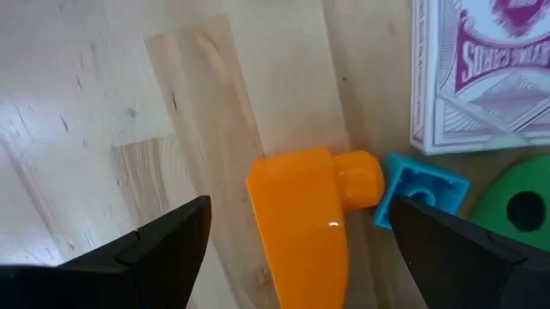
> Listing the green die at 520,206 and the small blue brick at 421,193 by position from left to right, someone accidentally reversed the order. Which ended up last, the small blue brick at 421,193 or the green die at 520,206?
the small blue brick
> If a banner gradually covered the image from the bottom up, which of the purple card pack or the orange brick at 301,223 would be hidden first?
the orange brick
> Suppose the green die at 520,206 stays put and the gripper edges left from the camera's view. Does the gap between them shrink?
no
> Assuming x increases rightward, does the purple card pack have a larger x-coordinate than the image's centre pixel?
yes
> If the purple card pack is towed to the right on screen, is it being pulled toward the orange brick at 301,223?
no
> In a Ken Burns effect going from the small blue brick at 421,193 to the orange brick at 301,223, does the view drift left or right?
left
